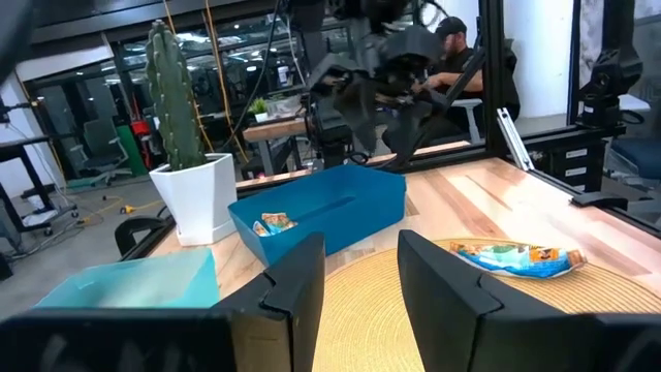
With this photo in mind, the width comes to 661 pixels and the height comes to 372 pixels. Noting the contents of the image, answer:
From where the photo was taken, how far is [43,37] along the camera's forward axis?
3.761 meters

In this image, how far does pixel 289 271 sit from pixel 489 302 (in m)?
0.041

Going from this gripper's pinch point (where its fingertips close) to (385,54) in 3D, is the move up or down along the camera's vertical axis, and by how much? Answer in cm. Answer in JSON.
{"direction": "up", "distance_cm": 17.8}

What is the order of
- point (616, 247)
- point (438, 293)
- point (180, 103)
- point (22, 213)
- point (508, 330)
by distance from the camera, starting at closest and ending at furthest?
point (508, 330) < point (438, 293) < point (616, 247) < point (180, 103) < point (22, 213)

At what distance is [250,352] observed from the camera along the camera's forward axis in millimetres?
39

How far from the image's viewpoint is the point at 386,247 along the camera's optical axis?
488 millimetres

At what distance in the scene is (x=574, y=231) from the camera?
43.2 cm

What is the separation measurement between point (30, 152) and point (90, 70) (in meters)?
1.147

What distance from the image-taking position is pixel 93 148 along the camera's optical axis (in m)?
4.113

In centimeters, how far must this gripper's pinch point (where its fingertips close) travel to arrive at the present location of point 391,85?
34.2

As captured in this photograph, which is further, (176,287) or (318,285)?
(176,287)

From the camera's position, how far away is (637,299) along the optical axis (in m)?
0.310

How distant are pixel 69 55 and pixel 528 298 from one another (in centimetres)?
516.0

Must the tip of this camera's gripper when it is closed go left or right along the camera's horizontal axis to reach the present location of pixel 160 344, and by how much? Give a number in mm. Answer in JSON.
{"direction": "left", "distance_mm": 28}

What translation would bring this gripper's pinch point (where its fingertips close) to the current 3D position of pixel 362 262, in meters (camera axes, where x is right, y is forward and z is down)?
(0.029, 0.345, 0.081)

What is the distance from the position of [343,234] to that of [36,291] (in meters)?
2.772

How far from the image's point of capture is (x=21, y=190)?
3457 mm

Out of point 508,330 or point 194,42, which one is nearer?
point 508,330

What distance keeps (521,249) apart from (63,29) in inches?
199.50

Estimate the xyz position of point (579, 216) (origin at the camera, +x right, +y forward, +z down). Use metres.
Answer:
(0.346, 0.464, 0.038)

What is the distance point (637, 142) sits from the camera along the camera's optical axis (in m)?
1.654

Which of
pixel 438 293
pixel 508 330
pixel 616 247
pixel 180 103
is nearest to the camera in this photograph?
pixel 508 330

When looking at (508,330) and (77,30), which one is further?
(77,30)

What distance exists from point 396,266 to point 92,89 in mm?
4813

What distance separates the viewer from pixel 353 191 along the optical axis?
0.681m

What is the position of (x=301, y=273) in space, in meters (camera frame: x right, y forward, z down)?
(-0.007, 0.075, 0.019)

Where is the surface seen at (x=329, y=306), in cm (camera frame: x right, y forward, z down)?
(-0.4, 38.2, 13.4)
